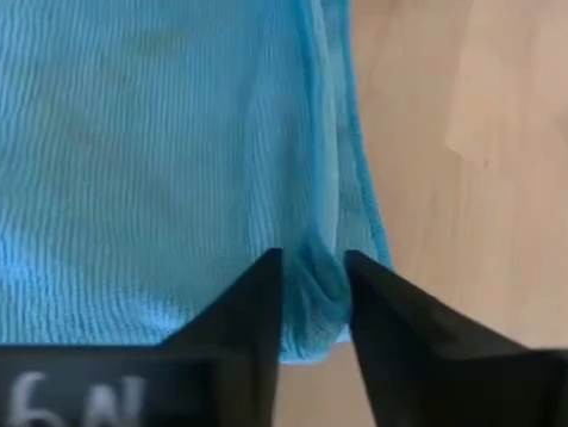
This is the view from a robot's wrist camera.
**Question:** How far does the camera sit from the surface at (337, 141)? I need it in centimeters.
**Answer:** 15.8 cm

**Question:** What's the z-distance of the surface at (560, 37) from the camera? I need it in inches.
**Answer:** 9.8 in

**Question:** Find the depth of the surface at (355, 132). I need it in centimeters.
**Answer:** 16.3 cm

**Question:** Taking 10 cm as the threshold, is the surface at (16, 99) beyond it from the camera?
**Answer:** yes

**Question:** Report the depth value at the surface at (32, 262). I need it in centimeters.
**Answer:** 11.1 cm

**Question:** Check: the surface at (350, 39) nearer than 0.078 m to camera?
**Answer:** no

